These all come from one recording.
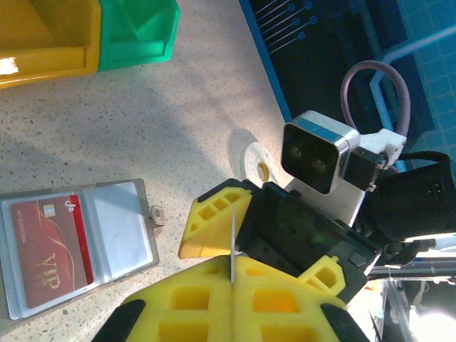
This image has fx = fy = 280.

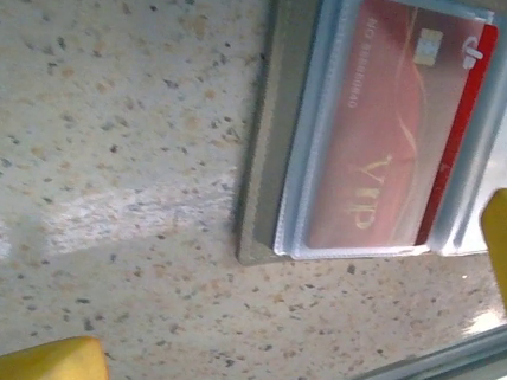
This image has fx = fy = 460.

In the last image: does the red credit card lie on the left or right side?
Right.
